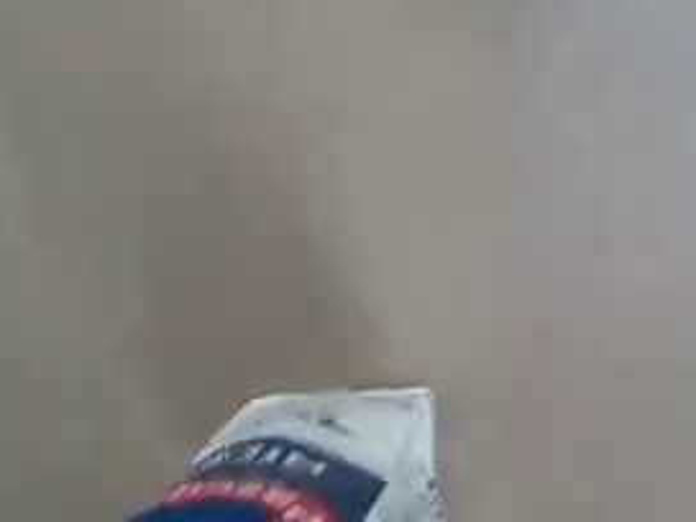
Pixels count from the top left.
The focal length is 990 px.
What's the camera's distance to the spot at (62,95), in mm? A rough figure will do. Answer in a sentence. The distance between the lens and the spot at (62,95) is 407 mm.
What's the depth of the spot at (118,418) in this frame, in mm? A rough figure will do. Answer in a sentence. Seen from the camera, the spot at (118,418) lies at a depth of 412 mm.
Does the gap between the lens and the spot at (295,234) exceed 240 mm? yep
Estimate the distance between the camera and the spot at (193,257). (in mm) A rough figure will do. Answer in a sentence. Judging by eye, the spot at (193,257) is 403 mm from the camera.
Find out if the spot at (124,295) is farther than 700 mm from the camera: nope
